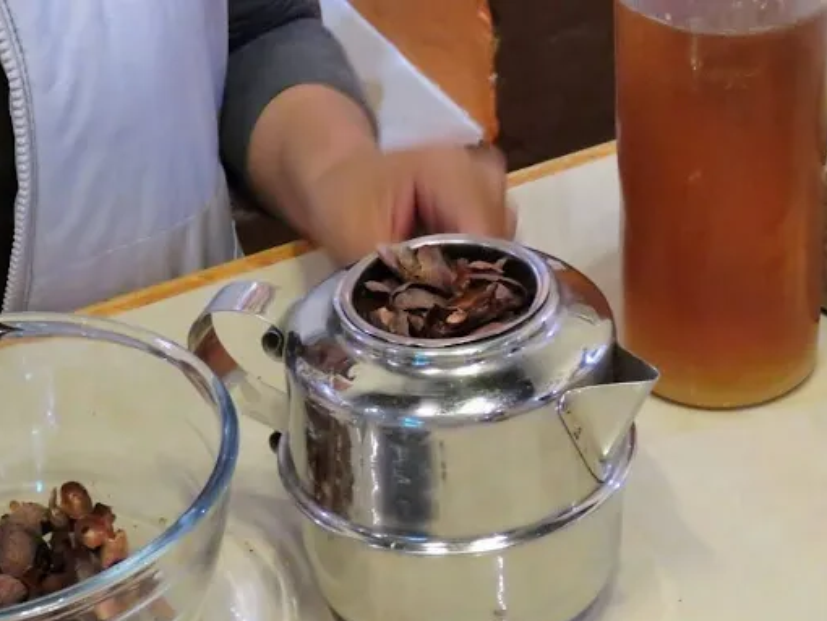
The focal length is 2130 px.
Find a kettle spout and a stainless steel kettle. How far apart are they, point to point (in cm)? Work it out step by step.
Kettle spout: at (607, 407), depth ≈ 78.7 cm
Stainless steel kettle: at (446, 449), depth ≈ 77.3 cm
Offset across the image ≈ 6.2 cm
Depth offset = 78.7 − 77.3 = 1.4 cm
Straight-line distance = √(offset across the image² + depth offset²) = √(6.2² + 1.4²) = 6.4 cm
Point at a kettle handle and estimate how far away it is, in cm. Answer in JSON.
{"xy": [235, 364], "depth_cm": 86.1}
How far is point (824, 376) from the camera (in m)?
0.969
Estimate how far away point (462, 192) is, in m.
0.999
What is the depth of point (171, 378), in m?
0.893
